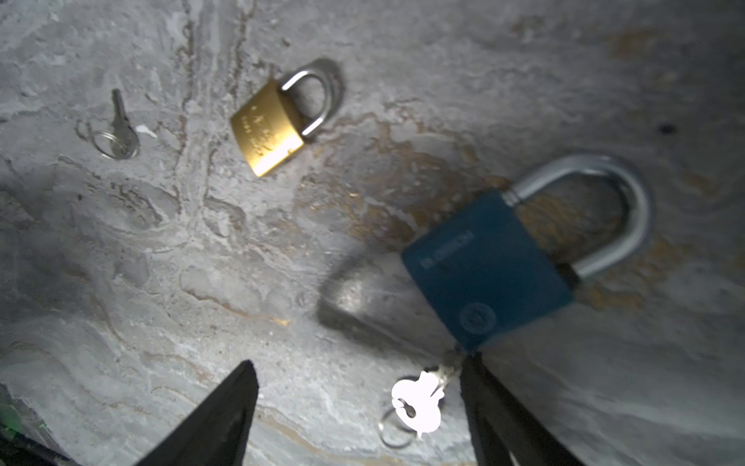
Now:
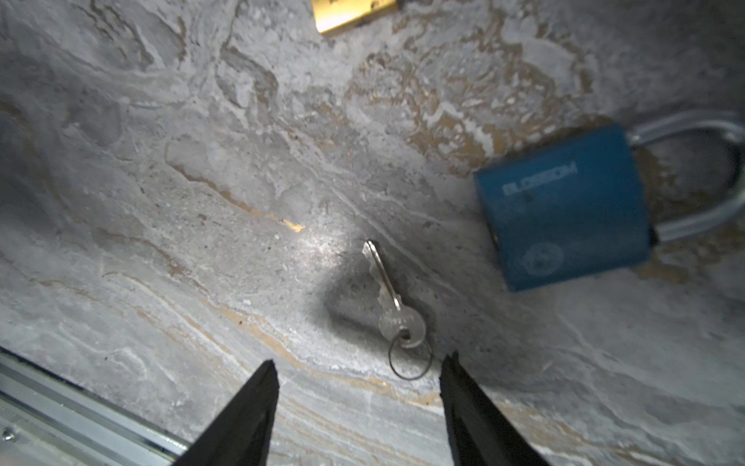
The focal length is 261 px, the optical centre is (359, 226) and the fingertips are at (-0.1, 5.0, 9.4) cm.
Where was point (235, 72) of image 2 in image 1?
[215, 213]
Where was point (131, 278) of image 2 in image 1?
[172, 390]
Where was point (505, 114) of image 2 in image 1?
[417, 195]
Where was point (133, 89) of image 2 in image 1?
[152, 241]
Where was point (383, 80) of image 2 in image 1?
[317, 192]
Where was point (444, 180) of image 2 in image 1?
[386, 258]
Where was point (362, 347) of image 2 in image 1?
[365, 425]
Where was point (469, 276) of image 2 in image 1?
[436, 338]
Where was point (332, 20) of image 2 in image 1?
[264, 167]
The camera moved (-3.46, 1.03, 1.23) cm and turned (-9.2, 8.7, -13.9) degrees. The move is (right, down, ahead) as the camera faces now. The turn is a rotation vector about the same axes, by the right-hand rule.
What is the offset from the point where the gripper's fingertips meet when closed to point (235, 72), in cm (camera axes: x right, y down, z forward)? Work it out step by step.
Same point in image 1: (215, 213)
Lens distortion: small
Corrected for the turn = (215, 213) rotated by (9.2, -8.7, 13.9) degrees = (166, 122)
Shift in x = 166 - 235 = -69 px
Pixels from centre = 166 - 359 = -193 px
Depth = (focal length × move right - pixels from centre × move ahead) / shift = (261 × (-3.46) - (-193) × 1.23) / (-69) = (-903.06 - (-237.39)) / (-69) = -665.67 / (-69) = 9.6 cm
Right of the camera ≈ -4.6 cm
Down from the camera ≈ -5.3 cm
Offset = (right, down, depth) - fingertips = (-4.6, -5.3, 9.6) - (-0.1, 5.0, 9.4) = (-4.5, -10.3, 0.2) cm
Between the fingers? no
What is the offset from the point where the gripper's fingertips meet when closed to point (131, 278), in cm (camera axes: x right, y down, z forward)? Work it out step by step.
Same point in image 1: (172, 390)
Lens distortion: small
Corrected for the turn = (172, 390) rotated by (9.2, -8.7, 13.9) degrees = (89, 299)
Shift in x = 89 - 131 = -42 px
Pixels from centre = 89 - 359 = -270 px
Depth = (focal length × move right - pixels from centre × move ahead) / shift = (261 × (-3.46) - (-270) × 1.23) / (-42) = (-903.06 - (-332.1)) / (-42) = -570.96 / (-42) = 13.6 cm
Right of the camera = (x - centre x) × depth / focal length = (131 - 359) × 13.6 / 261 = -11.9 cm
Down from the camera = (y - centre y) × depth / focal length = (278 - 226) × 13.6 / 261 = 2.7 cm
Offset = (right, down, depth) - fingertips = (-11.9, 2.7, 13.6) - (-0.1, 5.0, 9.4) = (-11.8, -2.3, 4.2) cm
Between the fingers? no
